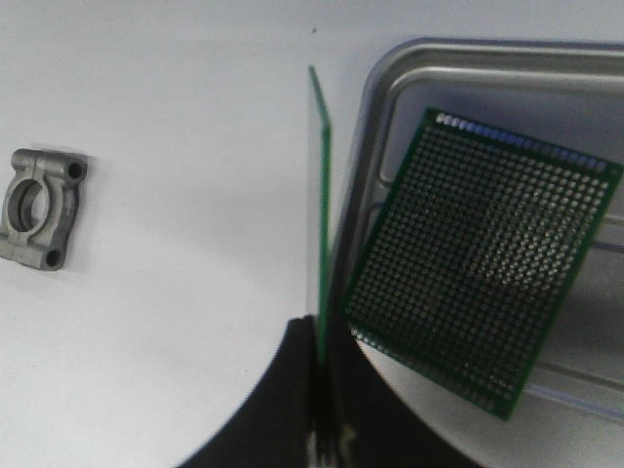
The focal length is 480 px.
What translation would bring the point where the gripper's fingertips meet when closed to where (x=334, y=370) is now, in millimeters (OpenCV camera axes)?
(3, -5, -29)

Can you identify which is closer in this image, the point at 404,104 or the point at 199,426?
the point at 404,104

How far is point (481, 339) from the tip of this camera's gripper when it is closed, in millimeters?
56

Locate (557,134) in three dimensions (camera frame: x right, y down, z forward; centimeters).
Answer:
(7.2, -2.7, 14.3)

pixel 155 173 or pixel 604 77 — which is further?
pixel 155 173

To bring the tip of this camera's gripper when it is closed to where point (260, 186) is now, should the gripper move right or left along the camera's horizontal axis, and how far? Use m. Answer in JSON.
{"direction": "left", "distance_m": 0.022}

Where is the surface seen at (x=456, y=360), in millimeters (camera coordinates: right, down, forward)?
(43, 41, 145)

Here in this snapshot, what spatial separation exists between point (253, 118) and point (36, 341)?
5.65 inches

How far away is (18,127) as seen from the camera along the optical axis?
238mm

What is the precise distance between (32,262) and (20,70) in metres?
0.102

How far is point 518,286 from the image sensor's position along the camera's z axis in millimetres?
142

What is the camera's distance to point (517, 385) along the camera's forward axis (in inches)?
5.45

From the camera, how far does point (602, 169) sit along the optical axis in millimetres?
136

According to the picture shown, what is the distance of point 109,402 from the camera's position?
0.200 meters

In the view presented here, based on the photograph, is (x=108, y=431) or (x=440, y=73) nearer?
(x=440, y=73)

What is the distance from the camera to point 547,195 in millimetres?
142

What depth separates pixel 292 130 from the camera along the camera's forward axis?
0.592 ft

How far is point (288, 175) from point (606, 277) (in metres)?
0.107

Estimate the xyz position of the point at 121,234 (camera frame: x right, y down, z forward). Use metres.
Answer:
(-0.084, 0.005, 0.207)

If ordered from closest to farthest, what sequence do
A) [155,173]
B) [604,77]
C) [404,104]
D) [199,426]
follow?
[604,77], [404,104], [199,426], [155,173]

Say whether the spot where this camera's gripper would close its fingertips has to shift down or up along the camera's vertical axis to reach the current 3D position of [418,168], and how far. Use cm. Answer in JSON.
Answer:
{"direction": "up", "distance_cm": 5.0}

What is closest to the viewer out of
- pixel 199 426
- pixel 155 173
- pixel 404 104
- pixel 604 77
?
pixel 604 77

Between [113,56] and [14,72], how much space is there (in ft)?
0.214

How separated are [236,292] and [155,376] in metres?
0.050

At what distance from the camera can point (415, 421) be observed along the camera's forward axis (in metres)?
0.073

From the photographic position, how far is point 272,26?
0.188m

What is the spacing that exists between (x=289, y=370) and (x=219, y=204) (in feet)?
0.368
